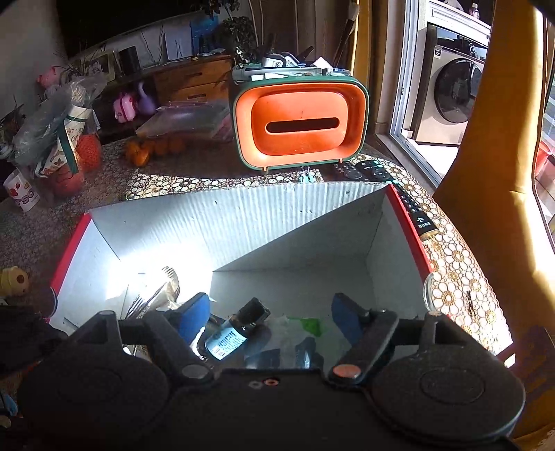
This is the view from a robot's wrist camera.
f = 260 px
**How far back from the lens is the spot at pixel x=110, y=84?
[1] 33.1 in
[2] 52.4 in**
[2] 52.4 in

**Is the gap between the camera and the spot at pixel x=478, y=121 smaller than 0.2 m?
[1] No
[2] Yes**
[1] No

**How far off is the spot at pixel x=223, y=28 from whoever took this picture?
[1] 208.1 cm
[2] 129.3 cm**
[2] 129.3 cm

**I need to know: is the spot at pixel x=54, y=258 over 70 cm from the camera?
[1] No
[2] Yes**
[1] No

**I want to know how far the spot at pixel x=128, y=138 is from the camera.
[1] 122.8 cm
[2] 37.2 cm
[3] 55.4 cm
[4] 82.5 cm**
[3] 55.4 cm

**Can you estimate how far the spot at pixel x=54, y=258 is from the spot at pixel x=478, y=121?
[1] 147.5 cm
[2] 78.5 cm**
[2] 78.5 cm

